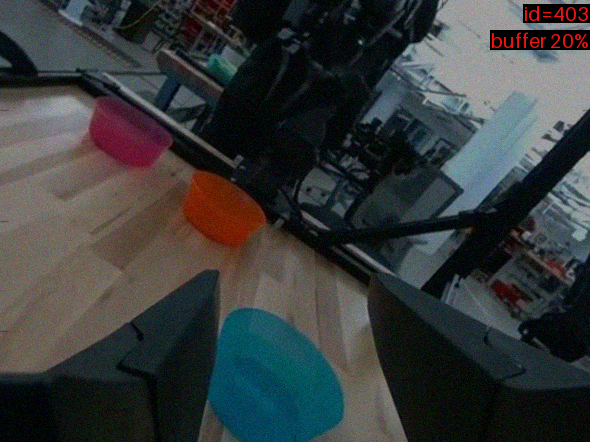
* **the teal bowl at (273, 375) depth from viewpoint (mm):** 393
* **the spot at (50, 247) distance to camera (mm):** 348
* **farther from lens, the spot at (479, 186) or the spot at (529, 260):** spot at (529, 260)
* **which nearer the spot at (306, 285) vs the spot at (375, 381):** spot at (375, 381)
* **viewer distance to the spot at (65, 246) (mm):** 360
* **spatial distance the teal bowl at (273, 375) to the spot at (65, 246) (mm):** 220
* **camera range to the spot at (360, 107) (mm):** 602
